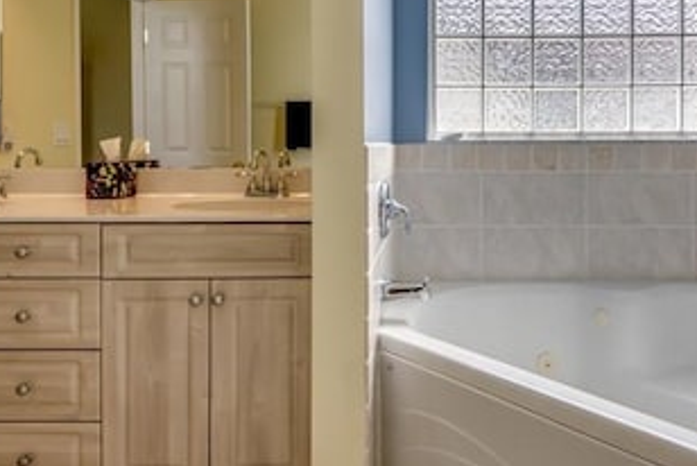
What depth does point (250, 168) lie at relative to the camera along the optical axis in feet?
7.69

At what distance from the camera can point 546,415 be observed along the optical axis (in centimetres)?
127

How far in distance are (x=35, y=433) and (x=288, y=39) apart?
1430 mm

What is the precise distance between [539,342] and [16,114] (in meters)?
2.08

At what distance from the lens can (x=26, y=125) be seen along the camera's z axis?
2.49m

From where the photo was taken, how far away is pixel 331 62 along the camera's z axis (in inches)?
57.1

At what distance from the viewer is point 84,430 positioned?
1939 millimetres

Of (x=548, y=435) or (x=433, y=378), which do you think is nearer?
(x=548, y=435)

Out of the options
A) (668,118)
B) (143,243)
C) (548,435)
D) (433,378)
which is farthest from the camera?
(668,118)

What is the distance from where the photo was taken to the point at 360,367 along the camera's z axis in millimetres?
1567

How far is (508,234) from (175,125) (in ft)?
4.24

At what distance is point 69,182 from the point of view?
249 cm

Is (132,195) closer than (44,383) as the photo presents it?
No

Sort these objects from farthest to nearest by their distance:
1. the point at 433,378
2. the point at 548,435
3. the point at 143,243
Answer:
the point at 143,243, the point at 433,378, the point at 548,435

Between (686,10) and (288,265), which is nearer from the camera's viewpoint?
(288,265)

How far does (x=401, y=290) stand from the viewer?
198 cm

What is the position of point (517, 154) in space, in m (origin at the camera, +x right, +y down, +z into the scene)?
(0.62, -0.29, 2.18)

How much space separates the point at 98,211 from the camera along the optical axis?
2031 mm

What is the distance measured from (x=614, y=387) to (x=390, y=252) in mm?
859

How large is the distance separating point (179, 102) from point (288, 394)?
1.17 metres

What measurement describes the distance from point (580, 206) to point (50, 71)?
6.62 feet

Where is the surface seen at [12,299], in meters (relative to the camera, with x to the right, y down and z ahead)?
(-0.91, 0.17, 1.93)

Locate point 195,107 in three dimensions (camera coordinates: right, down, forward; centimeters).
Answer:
(-55, -48, 237)
